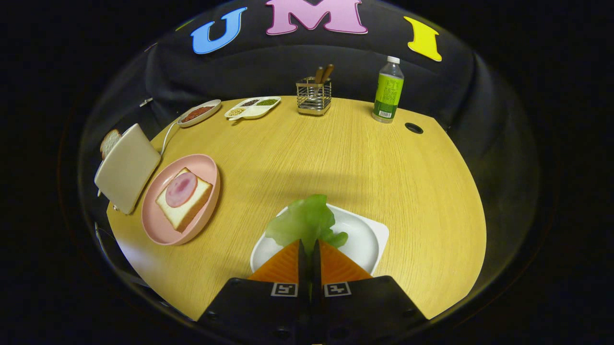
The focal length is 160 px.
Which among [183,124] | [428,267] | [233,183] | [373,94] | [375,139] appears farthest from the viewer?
[373,94]

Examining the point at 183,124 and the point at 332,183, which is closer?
the point at 332,183

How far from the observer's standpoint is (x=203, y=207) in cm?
19.5

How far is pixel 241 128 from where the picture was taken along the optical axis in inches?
14.71

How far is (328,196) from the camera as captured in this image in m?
0.224

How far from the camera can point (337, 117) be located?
1.272 ft

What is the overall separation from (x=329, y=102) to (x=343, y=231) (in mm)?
386

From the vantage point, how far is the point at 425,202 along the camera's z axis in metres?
0.203

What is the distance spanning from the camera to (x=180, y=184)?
19.7 cm

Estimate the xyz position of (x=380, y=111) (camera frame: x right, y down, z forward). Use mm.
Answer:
(176, -197, 338)

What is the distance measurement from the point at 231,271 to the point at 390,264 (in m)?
0.199

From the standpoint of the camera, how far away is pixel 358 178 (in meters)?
0.244

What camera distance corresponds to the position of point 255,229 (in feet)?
0.626

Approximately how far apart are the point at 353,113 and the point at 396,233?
1.227 feet

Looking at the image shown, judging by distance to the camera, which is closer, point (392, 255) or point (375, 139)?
point (392, 255)

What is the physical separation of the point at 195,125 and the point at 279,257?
609 mm

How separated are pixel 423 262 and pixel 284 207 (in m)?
0.218

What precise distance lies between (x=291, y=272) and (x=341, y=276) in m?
0.033

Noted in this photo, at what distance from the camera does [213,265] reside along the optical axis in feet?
0.490

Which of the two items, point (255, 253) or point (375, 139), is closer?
point (255, 253)

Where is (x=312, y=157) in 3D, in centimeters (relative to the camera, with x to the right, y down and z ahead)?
(0.3, -4.5, 28.1)

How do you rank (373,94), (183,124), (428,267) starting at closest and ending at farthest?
(428,267)
(183,124)
(373,94)

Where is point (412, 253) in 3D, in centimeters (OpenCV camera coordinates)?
(13.3, 11.3, 15.3)
